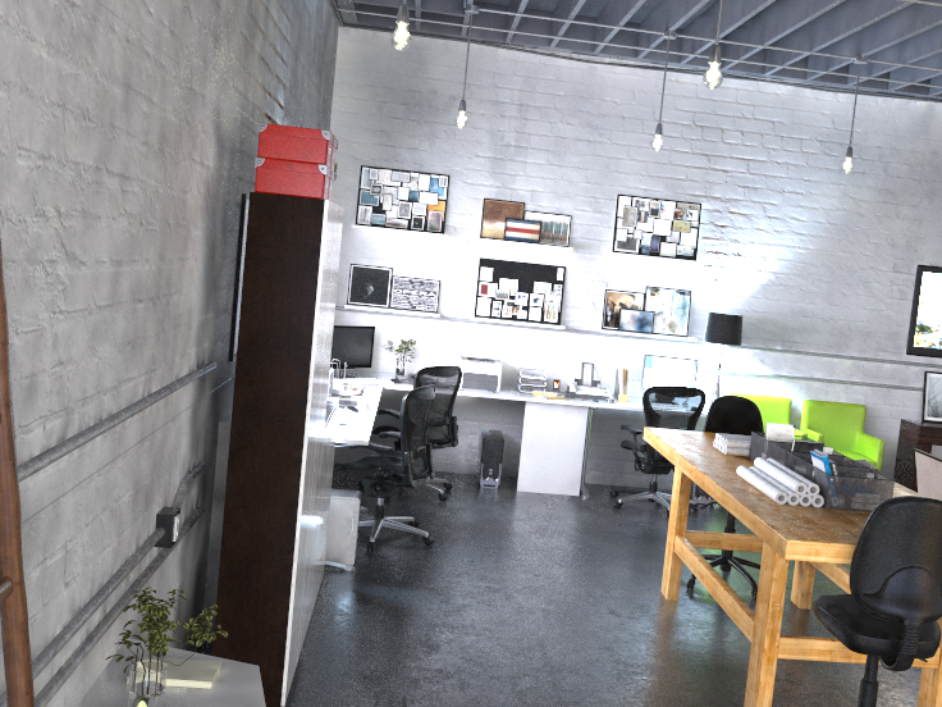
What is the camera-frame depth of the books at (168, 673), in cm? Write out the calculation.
Edges: (127, 672), (219, 672)
Physical size parallel to the image plane ≈ 28.2 cm
Size in the image = 219 - 127 = 92 px
Focal length ≈ 1130 px
Depth = focal length × physical size / size in the image = 1130 × 28.2 / 92 = 346.4 cm
